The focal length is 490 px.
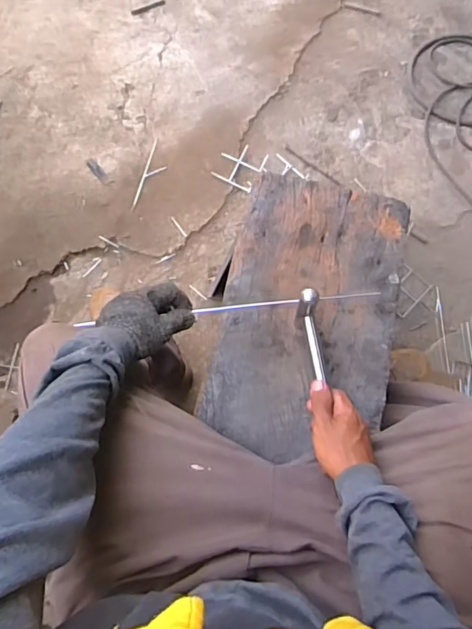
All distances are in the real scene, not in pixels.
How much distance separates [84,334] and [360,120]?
101.9cm

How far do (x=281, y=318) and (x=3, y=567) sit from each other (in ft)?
1.590

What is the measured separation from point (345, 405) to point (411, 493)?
0.121 meters

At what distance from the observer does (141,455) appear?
21.32 inches

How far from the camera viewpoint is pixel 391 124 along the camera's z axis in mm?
1273

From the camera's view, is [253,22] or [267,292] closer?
[267,292]

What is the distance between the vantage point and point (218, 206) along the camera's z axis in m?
1.205

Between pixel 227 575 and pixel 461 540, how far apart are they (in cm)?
25.0

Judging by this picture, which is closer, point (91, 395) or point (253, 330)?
point (91, 395)

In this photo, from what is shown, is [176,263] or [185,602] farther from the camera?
[176,263]

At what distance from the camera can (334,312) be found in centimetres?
70.6

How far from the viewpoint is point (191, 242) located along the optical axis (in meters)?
1.172

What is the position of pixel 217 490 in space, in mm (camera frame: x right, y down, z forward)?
(-21, 196, 546)

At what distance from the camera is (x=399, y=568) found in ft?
1.489

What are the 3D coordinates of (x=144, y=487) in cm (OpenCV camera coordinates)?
(-9.8, 18.6, 52.9)

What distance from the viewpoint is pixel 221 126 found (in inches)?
50.03

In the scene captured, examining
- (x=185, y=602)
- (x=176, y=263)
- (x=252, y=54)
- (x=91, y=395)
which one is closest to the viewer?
(x=185, y=602)

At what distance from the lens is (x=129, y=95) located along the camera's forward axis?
128.5 centimetres

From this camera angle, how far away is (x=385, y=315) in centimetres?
71.1

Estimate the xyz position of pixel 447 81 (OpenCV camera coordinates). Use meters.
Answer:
(0.572, -0.631, 1.331)

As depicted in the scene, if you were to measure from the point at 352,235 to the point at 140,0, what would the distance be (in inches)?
42.94

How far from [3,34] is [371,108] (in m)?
1.012

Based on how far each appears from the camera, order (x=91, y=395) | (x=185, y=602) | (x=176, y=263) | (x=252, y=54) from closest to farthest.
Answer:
(x=185, y=602)
(x=91, y=395)
(x=176, y=263)
(x=252, y=54)
